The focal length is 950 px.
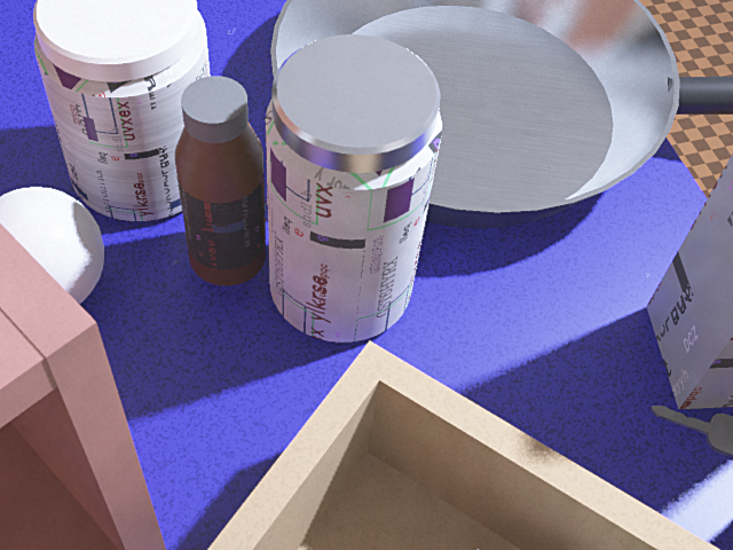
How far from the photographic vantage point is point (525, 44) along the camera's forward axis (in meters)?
0.636

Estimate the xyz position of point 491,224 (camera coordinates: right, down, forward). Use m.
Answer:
(0.070, -0.028, 0.535)

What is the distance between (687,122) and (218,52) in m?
1.100

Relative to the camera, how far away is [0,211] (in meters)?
0.453

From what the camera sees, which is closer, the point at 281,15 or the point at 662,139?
the point at 662,139

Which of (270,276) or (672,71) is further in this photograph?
(672,71)

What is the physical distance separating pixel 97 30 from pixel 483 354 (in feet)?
0.826

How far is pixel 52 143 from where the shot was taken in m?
0.565

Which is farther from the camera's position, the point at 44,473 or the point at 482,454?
the point at 44,473

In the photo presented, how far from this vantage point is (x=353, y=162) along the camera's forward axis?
0.384 metres

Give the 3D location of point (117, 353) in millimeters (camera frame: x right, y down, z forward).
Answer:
(-128, 40, 486)

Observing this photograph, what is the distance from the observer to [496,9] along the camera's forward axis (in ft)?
2.141

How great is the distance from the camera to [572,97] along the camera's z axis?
23.99 inches

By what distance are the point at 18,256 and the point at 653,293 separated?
1.141 feet

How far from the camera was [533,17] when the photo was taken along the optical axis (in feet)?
2.121

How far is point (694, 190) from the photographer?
576 millimetres

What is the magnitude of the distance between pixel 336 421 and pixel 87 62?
20.3cm
